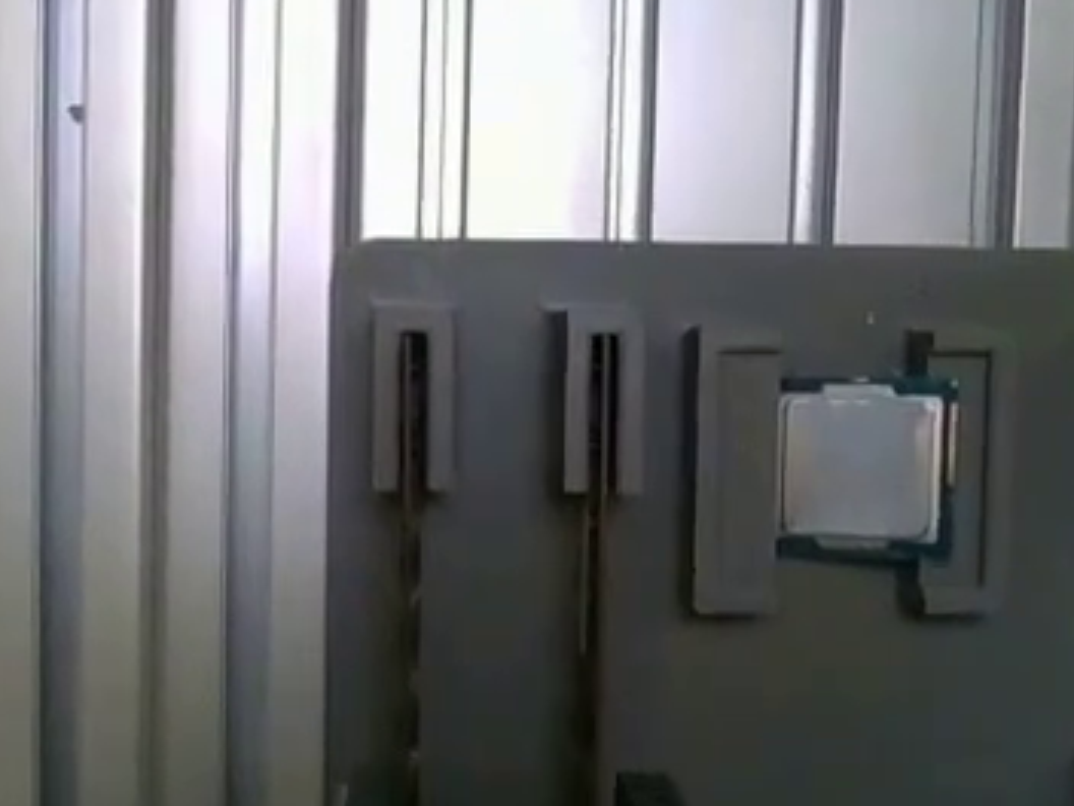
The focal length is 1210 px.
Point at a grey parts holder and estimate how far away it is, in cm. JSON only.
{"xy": [816, 731], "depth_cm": 25.2}
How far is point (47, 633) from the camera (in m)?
0.255
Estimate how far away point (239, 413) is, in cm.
25.3
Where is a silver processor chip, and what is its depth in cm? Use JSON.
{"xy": [864, 465], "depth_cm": 24.1}
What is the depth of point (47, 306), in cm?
25.1
